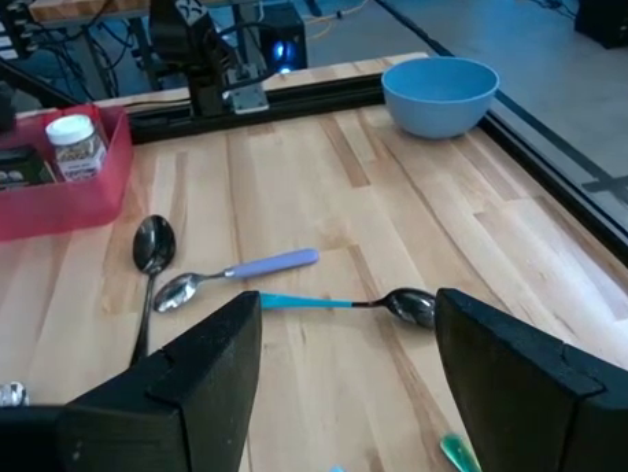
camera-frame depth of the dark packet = 485 mm
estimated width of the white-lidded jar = 52 mm
